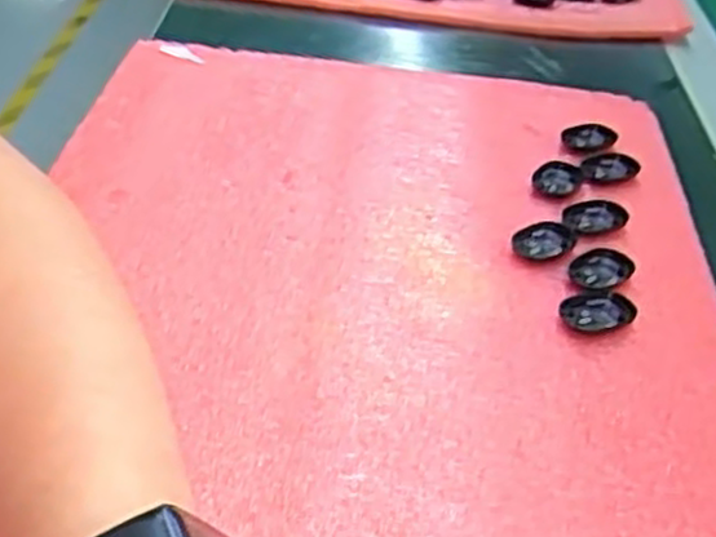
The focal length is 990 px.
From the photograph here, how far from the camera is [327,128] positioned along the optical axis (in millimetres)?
463

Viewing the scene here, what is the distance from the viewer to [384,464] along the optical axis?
29.8 cm

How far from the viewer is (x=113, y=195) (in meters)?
0.402

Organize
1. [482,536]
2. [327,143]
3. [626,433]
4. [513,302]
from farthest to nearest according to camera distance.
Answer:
[327,143]
[513,302]
[626,433]
[482,536]

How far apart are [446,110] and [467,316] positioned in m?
0.161

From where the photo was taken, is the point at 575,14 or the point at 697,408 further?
the point at 575,14

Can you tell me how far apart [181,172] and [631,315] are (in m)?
0.195

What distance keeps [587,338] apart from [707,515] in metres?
0.082

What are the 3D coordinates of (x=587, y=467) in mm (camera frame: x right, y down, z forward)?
(70, 61, 302)

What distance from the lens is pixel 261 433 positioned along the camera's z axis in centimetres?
30.3

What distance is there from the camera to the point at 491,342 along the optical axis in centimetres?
34.9

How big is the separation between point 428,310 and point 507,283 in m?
0.036

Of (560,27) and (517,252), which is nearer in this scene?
(517,252)

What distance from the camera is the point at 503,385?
0.332 meters

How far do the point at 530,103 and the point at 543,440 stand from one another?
243mm

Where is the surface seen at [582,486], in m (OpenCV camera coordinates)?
(0.067, 0.065, 0.295)

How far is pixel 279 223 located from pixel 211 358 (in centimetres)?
8.3

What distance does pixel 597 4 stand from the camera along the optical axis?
63.5 cm

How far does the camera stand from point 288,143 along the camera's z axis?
1.480 ft

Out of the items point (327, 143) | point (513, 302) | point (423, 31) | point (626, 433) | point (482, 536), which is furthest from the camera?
point (423, 31)

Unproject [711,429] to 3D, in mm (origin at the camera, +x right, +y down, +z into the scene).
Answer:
(113, 52, 319)

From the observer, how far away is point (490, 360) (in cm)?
34.1
